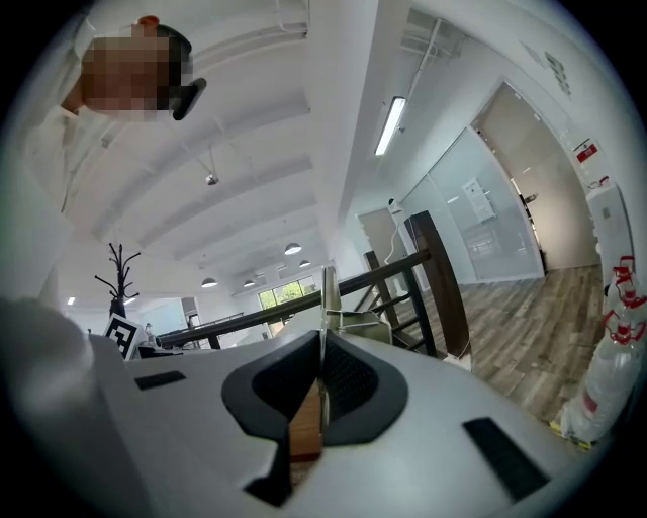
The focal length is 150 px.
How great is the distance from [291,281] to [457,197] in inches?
262.43

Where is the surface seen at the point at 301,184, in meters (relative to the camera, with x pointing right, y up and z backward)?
(-0.617, 1.934, -3.898)

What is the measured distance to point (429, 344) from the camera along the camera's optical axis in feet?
2.858

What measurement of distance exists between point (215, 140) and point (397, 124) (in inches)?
117.00

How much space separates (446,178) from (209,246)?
6.657 meters

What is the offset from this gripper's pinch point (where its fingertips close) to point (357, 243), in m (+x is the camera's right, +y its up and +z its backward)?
(0.792, 0.353, -3.478)

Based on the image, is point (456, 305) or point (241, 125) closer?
point (456, 305)

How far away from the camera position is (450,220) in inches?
99.58

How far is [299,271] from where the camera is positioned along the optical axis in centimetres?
712.6

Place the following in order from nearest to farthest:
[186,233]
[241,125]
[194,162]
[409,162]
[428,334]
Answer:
[428,334]
[241,125]
[194,162]
[409,162]
[186,233]

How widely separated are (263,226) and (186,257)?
3.031 m

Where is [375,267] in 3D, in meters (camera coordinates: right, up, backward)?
(0.804, -0.185, -2.330)

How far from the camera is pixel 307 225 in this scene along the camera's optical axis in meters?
6.029

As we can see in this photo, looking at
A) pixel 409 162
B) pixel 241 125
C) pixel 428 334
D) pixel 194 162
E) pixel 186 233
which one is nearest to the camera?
pixel 428 334

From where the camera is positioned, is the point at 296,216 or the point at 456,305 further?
the point at 296,216

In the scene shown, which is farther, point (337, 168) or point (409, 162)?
point (409, 162)

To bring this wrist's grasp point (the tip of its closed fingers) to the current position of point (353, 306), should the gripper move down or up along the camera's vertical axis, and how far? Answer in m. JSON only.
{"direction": "down", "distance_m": 0.749}

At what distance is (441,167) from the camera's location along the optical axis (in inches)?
87.64

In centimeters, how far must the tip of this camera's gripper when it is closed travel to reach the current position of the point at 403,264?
102.2

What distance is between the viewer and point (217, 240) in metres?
4.311

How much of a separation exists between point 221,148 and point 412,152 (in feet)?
12.347

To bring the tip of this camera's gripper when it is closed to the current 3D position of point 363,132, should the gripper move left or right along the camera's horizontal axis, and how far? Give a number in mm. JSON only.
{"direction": "right", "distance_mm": 363}

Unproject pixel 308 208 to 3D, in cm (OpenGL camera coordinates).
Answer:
(-52.9, 158.7, -500.9)

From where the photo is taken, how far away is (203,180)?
252.3cm

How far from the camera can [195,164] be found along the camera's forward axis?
2093mm

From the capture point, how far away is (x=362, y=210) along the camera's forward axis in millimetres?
3754

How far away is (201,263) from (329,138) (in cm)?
596.8
